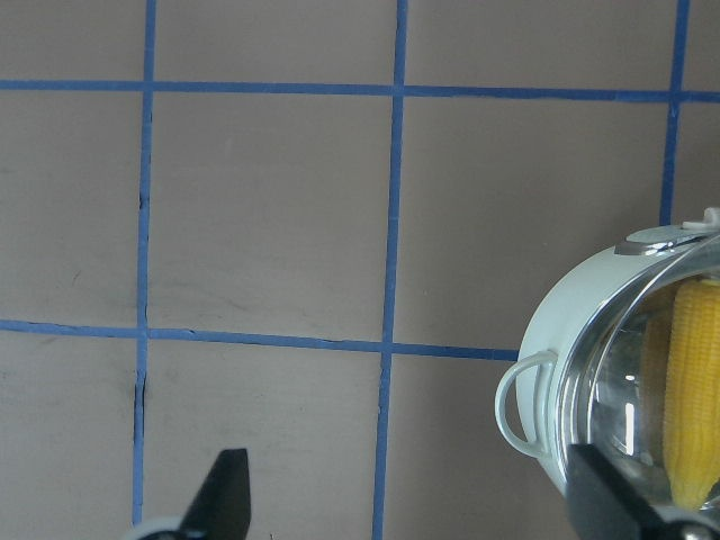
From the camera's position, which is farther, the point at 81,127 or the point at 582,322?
the point at 81,127

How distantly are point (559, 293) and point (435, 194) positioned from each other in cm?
14.0

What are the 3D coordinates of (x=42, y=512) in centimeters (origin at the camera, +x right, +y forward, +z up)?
(-32.8, 52.6, -24.8)

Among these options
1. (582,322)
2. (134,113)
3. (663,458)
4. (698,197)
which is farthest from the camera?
(134,113)

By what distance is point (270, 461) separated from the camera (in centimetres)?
50.2

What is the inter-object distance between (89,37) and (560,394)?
1.721 ft

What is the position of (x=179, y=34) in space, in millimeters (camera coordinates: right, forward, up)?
(-176, 493, 223)

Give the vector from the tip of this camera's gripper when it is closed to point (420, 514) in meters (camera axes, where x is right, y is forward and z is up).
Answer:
(0.040, 0.331, -0.174)

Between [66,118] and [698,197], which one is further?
[66,118]

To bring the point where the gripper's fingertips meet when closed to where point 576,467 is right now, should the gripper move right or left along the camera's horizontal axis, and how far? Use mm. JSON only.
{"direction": "right", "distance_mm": 44}

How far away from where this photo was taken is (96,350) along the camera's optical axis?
20.21 inches

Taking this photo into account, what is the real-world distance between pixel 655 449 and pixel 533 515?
13.1 centimetres

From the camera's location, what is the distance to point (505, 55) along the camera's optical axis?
0.468m

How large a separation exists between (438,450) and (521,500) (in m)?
0.089

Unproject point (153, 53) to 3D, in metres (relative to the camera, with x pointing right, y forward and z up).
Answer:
(-0.202, 0.496, 0.206)

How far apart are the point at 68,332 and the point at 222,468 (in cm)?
46.2

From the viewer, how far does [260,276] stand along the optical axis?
19.53 inches

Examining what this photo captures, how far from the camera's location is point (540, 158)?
469 millimetres

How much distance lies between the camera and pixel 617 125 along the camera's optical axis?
462 millimetres

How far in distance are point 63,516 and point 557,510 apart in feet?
1.594

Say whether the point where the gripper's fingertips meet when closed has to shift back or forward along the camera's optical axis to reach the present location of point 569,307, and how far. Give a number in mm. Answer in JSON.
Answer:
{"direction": "forward", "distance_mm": 223}

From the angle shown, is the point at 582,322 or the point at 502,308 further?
the point at 502,308

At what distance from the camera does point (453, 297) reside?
481 millimetres

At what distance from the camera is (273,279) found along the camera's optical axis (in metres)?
0.495

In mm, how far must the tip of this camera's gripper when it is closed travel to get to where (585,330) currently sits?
224

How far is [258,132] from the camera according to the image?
1.610 feet

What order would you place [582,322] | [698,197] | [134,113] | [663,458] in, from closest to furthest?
[582,322] → [663,458] → [698,197] → [134,113]
